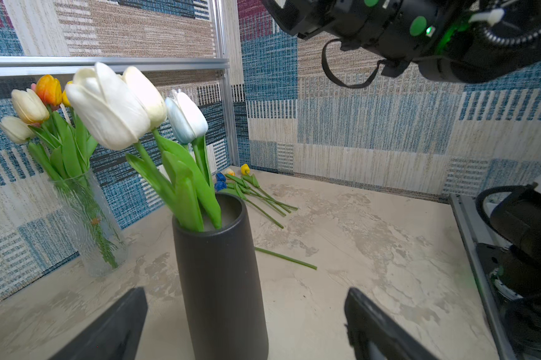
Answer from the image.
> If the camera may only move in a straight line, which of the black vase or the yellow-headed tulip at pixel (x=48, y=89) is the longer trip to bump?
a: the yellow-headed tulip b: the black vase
a: the yellow-headed tulip
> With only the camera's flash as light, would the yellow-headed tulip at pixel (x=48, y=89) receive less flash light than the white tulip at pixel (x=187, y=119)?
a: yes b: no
a: yes
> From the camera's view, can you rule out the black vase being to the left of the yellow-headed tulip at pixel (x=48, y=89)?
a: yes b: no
a: yes
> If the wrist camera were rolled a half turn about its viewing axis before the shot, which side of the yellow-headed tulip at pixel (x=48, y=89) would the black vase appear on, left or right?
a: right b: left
b: left
